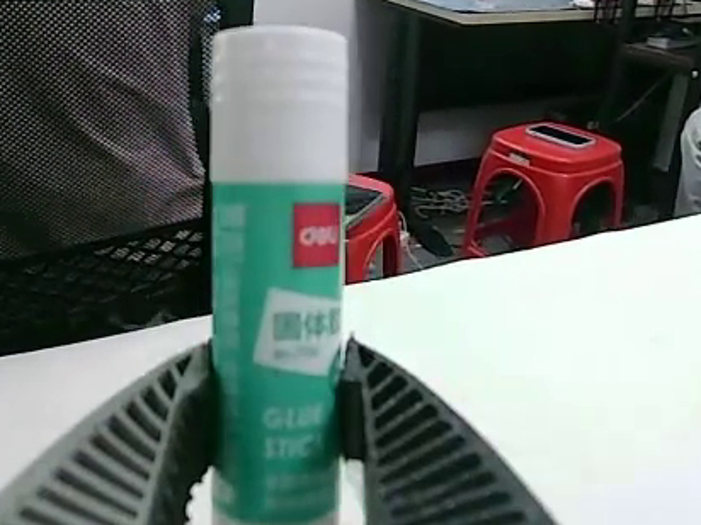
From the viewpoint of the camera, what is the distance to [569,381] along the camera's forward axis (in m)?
0.523

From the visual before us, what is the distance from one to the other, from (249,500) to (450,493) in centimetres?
3.9

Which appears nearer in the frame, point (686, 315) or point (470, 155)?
point (686, 315)

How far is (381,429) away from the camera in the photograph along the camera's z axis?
0.109 meters

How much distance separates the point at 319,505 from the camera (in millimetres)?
125

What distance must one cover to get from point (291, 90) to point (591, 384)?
0.447 m

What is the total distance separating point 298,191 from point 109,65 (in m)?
0.626

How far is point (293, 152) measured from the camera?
0.385 ft

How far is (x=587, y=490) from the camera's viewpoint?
0.437 metres

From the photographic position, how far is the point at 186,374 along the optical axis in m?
0.120

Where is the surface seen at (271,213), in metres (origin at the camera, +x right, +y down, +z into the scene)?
(-0.012, -0.008, 0.117)

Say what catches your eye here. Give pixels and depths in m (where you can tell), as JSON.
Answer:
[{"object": "white tabletop", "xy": [638, 364], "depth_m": 0.549}, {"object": "dark desk", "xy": [504, 16]}, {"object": "glue stick", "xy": [279, 299], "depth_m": 0.118}]

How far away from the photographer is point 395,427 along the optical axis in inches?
4.28

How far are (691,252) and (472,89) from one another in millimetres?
1748

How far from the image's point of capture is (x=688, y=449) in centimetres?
47.6

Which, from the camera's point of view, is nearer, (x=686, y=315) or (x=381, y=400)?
(x=381, y=400)

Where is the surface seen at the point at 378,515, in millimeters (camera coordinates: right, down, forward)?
(3, 30, 94)

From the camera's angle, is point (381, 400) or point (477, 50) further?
point (477, 50)
